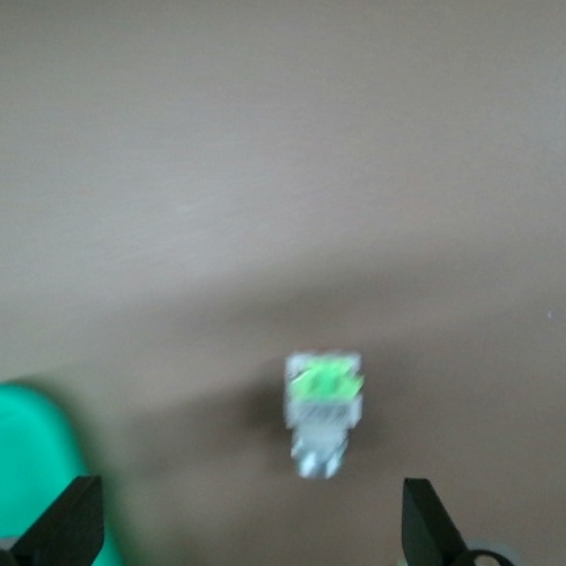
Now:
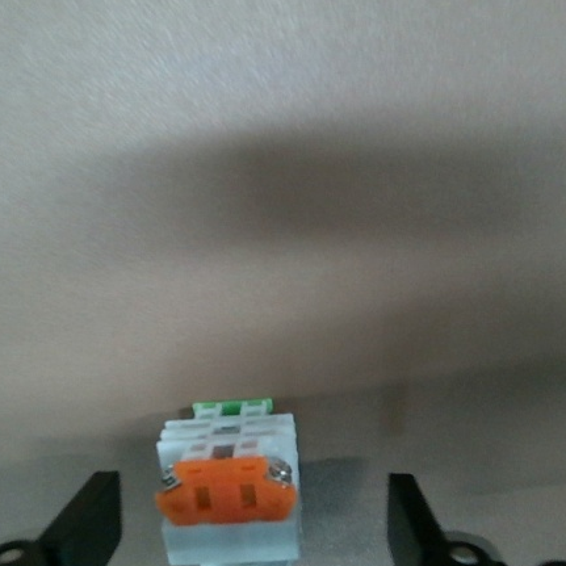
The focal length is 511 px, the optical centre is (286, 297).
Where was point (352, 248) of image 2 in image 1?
[466, 475]
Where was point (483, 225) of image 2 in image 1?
[519, 459]
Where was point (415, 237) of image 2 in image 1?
[492, 467]
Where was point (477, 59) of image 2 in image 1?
[507, 399]
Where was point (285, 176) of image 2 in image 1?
[437, 449]
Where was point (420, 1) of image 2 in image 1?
[484, 382]
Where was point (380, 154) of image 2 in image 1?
[474, 436]
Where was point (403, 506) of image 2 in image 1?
on the gripper
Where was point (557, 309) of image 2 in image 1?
[555, 490]
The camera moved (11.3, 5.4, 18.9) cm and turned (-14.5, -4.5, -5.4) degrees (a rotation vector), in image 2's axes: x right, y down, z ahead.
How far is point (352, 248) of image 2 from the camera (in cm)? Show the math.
In image 1: (466, 475)
Lens distortion: small
With the camera's turn undone = (466, 475) rotated by (14.5, 4.5, 5.4) degrees = (489, 359)
Disparity in x = 489 - 352 = 137 px
Pixels from centre = 489 - 286 = 203 px
Depth = (focal length * move right - pixels from centre * move ahead) / disparity = (511 * 11.3 - 203 * 18.9) / 137 = (5774.3 - 3836.7) / 137 = 1937.6 / 137 = 14.1 cm
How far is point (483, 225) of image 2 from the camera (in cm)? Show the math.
In image 1: (519, 459)
Lens distortion: small
With the camera's turn undone = (519, 459) rotated by (14.5, 4.5, 5.4) degrees = (545, 351)
Disparity in y = 351 - 225 = 126 px
Pixels from centre = 351 - 297 = 54 px
Depth = (focal length * move down - pixels from centre * move ahead) / disparity = (511 * 5.4 - 54 * 18.9) / 126 = (2759.4 - 1020.6) / 126 = 1738.8 / 126 = 13.8 cm
